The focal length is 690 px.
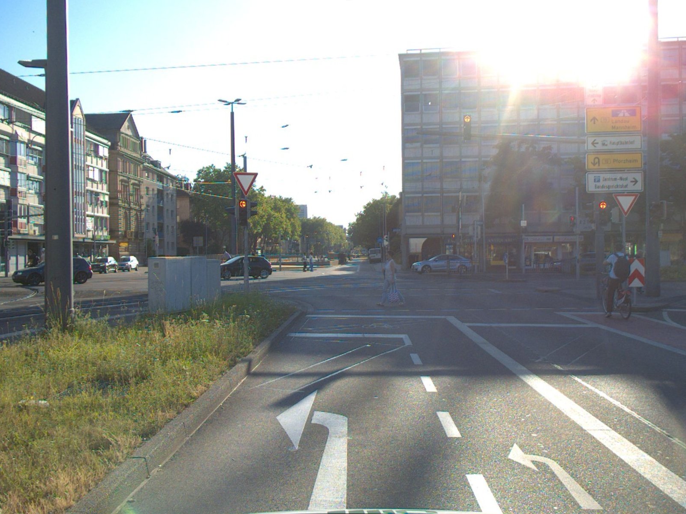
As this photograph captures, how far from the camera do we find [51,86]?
1101 centimetres

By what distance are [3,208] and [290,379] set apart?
67.9 meters

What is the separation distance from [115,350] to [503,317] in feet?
34.2

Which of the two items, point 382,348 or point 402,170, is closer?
point 382,348

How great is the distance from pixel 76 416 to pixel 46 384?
1885mm

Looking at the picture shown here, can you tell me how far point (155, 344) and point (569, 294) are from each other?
1929 centimetres

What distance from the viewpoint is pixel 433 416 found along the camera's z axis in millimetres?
6662

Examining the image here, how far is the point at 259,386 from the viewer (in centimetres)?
814

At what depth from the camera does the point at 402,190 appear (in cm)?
6593

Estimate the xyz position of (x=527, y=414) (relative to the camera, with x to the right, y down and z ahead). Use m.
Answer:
(1.82, 1.48, 6.82)

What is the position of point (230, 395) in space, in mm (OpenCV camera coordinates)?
(-1213, 1427, 7518)

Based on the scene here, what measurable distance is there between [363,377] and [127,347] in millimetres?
3289

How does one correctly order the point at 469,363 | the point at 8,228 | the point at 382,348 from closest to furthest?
the point at 469,363
the point at 382,348
the point at 8,228

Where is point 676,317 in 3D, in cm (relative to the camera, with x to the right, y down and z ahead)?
(827, 143, 1712)

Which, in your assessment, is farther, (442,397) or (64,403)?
(442,397)

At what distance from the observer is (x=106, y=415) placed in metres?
6.14

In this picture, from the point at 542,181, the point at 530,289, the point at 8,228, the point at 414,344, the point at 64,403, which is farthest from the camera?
the point at 8,228

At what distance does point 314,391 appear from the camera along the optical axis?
784 cm

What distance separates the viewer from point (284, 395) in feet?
25.1

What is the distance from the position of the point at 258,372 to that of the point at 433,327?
6.30 m

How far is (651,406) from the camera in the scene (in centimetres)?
719

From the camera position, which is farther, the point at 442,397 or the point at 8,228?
the point at 8,228

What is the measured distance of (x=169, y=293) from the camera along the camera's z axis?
45.0ft
